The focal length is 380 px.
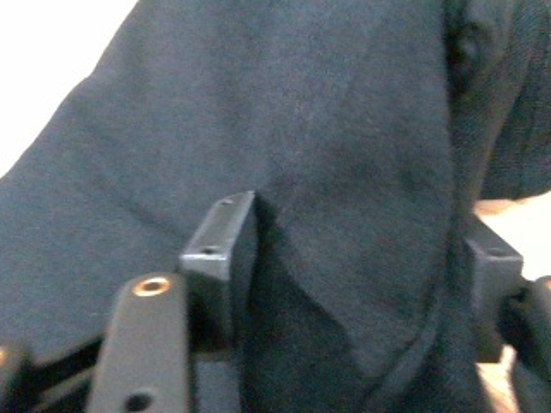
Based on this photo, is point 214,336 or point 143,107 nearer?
point 214,336

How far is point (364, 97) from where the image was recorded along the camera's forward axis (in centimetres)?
7.4

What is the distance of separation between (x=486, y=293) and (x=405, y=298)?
1.5 cm

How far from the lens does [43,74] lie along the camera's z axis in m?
0.206

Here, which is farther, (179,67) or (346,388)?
(179,67)

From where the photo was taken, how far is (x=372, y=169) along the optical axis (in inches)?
2.94

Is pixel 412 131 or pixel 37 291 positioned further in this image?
pixel 37 291

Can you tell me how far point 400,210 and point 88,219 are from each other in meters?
0.079

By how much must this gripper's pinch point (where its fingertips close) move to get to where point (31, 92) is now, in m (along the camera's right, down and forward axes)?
(-0.144, -0.067, 0.092)

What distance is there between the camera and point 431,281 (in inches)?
2.89

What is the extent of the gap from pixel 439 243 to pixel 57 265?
3.58 inches

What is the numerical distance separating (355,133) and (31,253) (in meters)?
0.086

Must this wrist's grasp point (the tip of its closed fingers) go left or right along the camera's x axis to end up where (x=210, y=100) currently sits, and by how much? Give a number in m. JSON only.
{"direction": "left", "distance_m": 0.032}

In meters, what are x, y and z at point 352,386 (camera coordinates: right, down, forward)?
(0.015, 0.036, 0.073)

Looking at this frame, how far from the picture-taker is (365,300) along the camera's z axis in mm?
74

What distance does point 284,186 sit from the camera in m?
0.081

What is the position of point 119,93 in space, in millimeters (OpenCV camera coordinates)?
(-45, -33, 110)

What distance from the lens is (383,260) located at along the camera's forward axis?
0.242 feet

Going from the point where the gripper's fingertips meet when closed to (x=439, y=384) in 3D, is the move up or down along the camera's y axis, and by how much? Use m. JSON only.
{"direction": "down", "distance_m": 0.029}

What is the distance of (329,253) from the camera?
7.6 cm

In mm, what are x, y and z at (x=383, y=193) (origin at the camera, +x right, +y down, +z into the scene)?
(22, -3, 75)

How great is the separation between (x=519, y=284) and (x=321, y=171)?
0.142ft

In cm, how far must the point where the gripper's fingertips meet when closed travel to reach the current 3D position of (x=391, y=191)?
3.9

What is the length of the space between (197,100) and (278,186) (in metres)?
0.036

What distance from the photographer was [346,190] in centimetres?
7.6
